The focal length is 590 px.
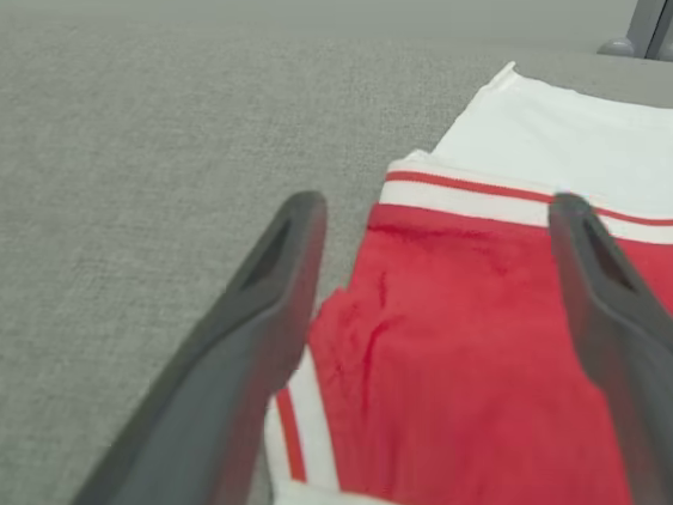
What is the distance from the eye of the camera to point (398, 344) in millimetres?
170

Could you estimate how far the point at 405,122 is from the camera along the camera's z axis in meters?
0.256

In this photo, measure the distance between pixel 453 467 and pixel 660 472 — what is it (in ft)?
0.298

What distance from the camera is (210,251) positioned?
8.11 inches

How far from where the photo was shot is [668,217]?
20.4 centimetres

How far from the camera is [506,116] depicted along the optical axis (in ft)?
0.826

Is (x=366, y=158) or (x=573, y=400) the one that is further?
(x=366, y=158)

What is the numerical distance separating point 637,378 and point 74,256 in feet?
0.602

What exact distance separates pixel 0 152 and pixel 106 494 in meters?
0.222

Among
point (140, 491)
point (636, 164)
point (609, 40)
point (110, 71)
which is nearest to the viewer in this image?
point (140, 491)

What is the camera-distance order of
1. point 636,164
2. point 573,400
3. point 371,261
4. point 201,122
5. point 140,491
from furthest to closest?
point 201,122
point 636,164
point 371,261
point 573,400
point 140,491

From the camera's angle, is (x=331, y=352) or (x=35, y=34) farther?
(x=35, y=34)

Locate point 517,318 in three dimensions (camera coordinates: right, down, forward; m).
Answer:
(0.054, 0.020, 0.173)

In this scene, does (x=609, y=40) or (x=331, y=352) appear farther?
(x=609, y=40)

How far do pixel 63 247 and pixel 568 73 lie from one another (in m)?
0.237

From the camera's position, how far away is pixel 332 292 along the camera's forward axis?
0.188m

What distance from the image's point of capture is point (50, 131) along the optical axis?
0.855 ft

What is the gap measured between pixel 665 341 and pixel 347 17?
60.5 centimetres

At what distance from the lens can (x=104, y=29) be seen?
13.29 inches

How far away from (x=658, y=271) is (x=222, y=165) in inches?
6.53

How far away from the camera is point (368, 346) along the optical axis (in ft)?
0.560

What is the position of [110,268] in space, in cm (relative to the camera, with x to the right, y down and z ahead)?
(-7.0, 0.4, 20.3)

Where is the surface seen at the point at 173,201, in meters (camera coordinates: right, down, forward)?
(-0.057, -0.019, 0.224)
